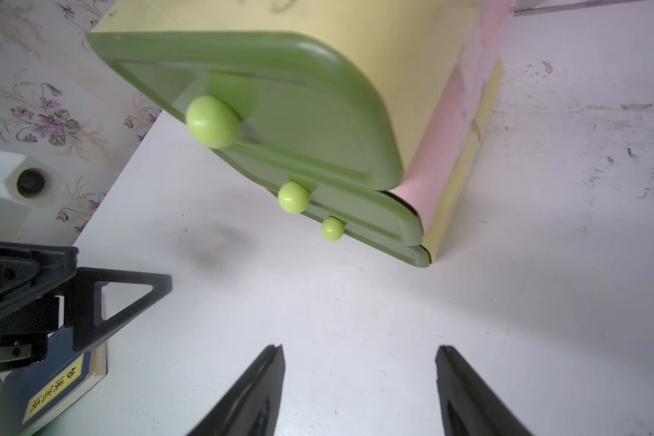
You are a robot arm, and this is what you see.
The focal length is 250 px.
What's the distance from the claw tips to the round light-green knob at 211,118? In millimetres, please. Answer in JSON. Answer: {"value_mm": 120}
